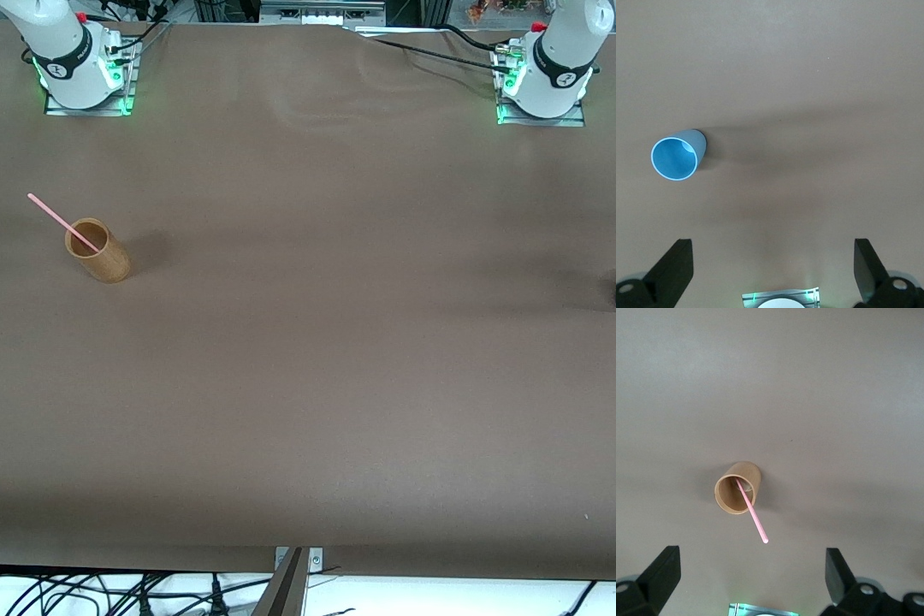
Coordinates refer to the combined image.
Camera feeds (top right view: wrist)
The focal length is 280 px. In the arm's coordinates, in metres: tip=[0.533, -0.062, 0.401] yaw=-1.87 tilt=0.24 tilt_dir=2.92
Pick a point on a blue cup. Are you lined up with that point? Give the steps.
Blue cup: pixel (677, 155)
Where the gripper would land: (782, 107)
Gap right in the image ≈ -0.208 m
Gap up in the image ≈ -0.083 m
Image right, in the arm's axes = (cos(yaw), sin(yaw)) = (cos(-1.87), sin(-1.87)) = (-0.295, -0.956)
Image up, in the arm's axes = (-sin(yaw), cos(yaw)) = (0.956, -0.295)
Move = gap right × image right + gap up × image up = -0.208 × (-0.295, -0.956) + (-0.083) × (0.956, -0.295) = (-0.018, 0.223) m
New position = tip + move = (0.533, -0.062) + (-0.018, 0.223) = (0.515, 0.161) m
Length of the move = √((-0.018)² + 0.223²) = 0.224 m
Lined up (within 0.02 m)? 0.224 ≥ 0.02, so no
